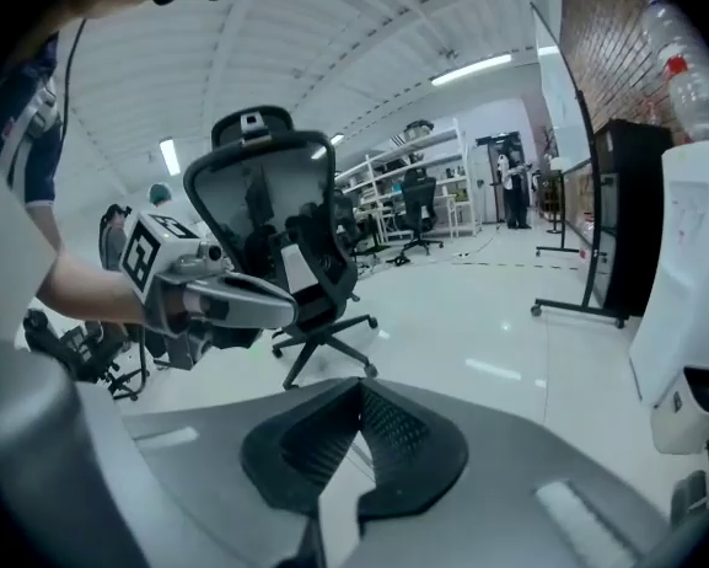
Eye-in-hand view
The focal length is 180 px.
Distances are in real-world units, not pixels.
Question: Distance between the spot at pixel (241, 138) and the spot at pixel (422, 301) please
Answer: Looks like 51.5 inches.

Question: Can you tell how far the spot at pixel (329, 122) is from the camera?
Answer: Looks like 121.7 inches.

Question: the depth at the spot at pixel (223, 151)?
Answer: The depth is 16.6 inches.

